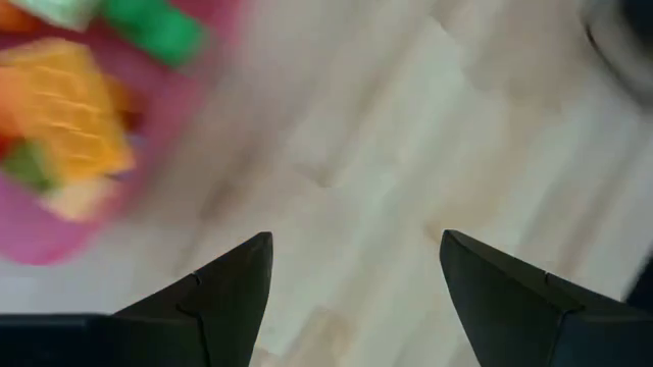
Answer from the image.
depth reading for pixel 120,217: 22.0 cm.
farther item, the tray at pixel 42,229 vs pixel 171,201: Pixel 171,201.
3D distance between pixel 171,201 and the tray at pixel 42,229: 7.1 cm.
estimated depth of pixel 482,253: 8.6 cm.
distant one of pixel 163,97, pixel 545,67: Pixel 545,67.
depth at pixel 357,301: 26.5 cm.
